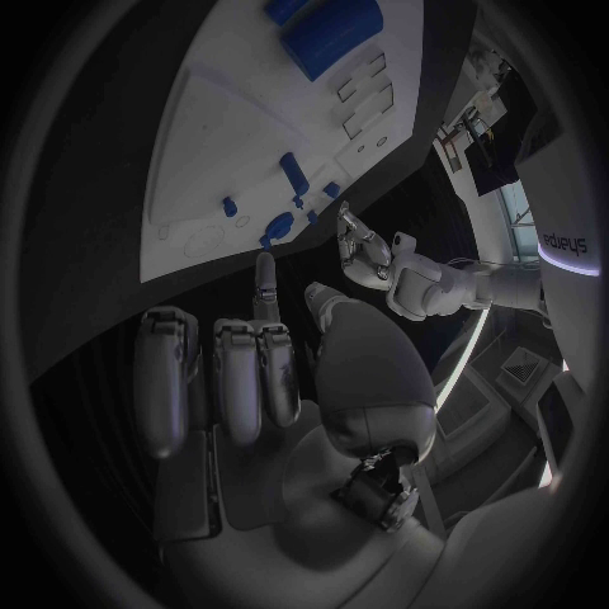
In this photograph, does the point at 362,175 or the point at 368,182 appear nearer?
the point at 362,175

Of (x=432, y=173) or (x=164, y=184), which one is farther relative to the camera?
(x=432, y=173)

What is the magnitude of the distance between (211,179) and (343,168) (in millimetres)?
234

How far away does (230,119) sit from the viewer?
8.7 centimetres

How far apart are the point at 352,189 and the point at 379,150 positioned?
151 millimetres

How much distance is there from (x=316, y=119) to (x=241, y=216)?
141mm

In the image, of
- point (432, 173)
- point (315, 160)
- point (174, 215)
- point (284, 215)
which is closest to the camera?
point (174, 215)

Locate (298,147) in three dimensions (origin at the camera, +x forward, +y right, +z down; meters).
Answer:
(0.153, -0.002, -0.133)

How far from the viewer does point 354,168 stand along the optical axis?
27.9 cm

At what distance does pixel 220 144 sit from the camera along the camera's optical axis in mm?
99

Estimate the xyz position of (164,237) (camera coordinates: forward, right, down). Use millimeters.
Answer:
(152, -157, -60)

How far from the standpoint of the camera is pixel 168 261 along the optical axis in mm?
190

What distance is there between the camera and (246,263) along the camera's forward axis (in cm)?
41.8

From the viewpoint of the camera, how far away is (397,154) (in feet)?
1.08

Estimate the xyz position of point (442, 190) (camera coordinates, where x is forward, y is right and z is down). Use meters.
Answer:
(1.184, 1.383, -0.884)

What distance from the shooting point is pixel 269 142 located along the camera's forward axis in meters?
0.13

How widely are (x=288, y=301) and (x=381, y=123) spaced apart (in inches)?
31.92

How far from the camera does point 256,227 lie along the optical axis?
0.932ft

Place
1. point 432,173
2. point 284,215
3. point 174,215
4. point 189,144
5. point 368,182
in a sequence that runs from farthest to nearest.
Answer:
1. point 432,173
2. point 368,182
3. point 284,215
4. point 174,215
5. point 189,144

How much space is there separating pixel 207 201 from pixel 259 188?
0.210 feet

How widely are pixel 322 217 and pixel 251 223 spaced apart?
0.952 feet

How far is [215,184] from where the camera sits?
13.0 centimetres

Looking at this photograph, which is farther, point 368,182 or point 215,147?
point 368,182
